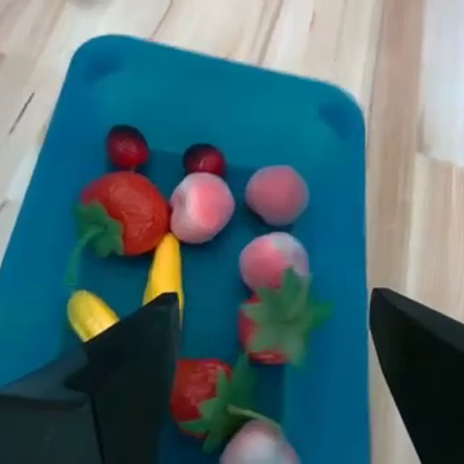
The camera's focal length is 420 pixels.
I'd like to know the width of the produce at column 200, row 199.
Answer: It measures about 30mm.
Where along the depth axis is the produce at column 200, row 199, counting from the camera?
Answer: The depth is 195mm.
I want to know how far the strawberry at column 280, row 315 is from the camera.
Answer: The camera is 170mm from the strawberry at column 280, row 315.
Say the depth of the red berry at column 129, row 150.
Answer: Estimated at 208mm.
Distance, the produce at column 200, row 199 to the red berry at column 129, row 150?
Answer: I'd say 46mm.
